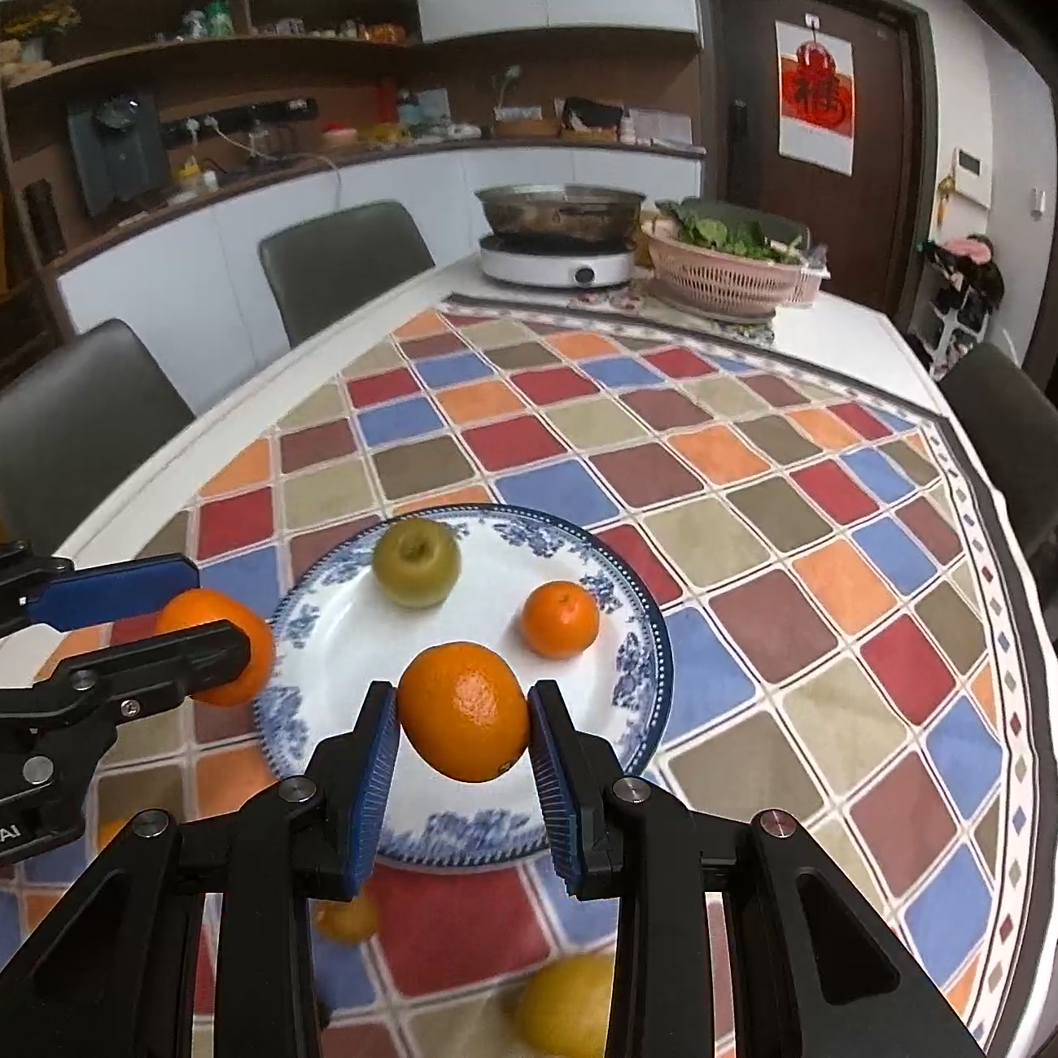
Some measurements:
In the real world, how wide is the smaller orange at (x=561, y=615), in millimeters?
39 millimeters
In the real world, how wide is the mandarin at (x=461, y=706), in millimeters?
28 millimeters
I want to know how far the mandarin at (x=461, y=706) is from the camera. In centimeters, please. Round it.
11 centimeters
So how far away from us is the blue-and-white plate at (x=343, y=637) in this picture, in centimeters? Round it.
27 centimeters
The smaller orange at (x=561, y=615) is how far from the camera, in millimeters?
236 millimeters
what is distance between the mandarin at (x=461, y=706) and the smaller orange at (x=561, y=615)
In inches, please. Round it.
5 inches
